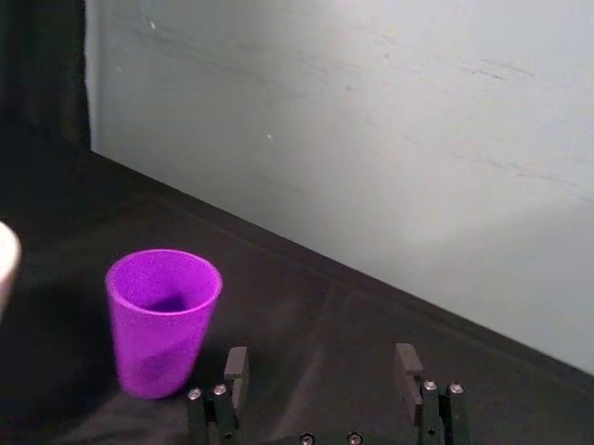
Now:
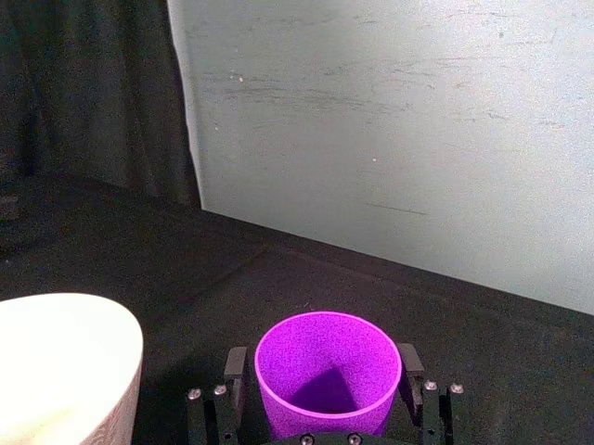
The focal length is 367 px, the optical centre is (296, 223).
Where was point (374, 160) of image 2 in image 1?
[269, 137]
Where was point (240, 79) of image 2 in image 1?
[152, 24]
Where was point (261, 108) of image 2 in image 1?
[170, 61]
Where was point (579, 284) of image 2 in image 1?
[406, 269]
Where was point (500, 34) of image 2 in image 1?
[386, 55]
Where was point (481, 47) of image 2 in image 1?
[370, 61]
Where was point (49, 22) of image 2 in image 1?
out of view
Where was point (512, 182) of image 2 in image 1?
[375, 180]
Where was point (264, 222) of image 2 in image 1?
[156, 175]
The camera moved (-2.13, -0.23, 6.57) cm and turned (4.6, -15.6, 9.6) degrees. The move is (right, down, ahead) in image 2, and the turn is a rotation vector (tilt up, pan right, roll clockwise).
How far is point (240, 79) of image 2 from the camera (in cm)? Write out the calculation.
Same point in image 1: (152, 24)
Lens distortion: small
Without the rotation = (152, 24) rotated by (-4.6, 15.6, -9.6) degrees = (236, 89)
Parallax in y = 89 - 79 = 10 px
Pixels from centre = 89 - 223 = -134 px
Depth = (focal length * move down - pixels from centre * move ahead) / parallax = (367 * (-0.23) - (-134) * 6.57) / 10 = (-84.41 - (-880.38)) / 10 = 795.97 / 10 = 79.6 cm
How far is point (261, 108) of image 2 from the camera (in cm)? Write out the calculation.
Same point in image 1: (170, 61)
Lens distortion: small
Without the rotation = (170, 61) rotated by (-4.6, 15.6, -9.6) degrees = (256, 117)
Parallax in y = 117 - 108 = 9 px, too small to triangulate
Estimated depth: about 78.4 cm
